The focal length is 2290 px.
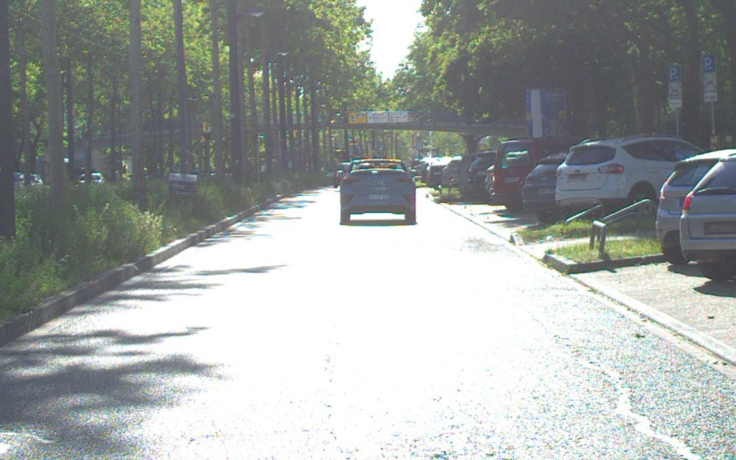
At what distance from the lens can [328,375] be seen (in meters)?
15.9

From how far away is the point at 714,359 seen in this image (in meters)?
17.2

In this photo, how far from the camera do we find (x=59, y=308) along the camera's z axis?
2053 centimetres

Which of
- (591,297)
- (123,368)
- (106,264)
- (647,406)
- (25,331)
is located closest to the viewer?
(647,406)

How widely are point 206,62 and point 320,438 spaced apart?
4242cm

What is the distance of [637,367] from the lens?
1658 centimetres

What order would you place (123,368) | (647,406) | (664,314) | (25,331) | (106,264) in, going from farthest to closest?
(106,264) > (664,314) > (25,331) > (123,368) > (647,406)

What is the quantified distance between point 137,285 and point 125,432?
1421 cm

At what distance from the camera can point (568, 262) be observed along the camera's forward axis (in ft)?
105

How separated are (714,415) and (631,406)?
0.67 metres

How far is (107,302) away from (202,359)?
7.14 meters

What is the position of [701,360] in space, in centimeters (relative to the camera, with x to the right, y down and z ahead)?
(251, 97, 1722)

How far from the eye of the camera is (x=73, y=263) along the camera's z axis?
23.0 metres

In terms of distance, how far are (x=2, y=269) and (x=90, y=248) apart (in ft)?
24.9

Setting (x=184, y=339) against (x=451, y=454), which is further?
(x=184, y=339)

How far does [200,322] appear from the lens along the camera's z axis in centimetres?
2110

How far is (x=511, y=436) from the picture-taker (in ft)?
40.8

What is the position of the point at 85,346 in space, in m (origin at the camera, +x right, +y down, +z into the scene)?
(-2.28, 0.93, 18.44)

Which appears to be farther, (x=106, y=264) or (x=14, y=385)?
(x=106, y=264)

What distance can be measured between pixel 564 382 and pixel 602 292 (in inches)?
415

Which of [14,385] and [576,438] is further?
[14,385]

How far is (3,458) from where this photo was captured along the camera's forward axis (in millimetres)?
11671

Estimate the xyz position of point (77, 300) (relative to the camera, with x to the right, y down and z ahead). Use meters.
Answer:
(-2.80, 0.67, 22.01)
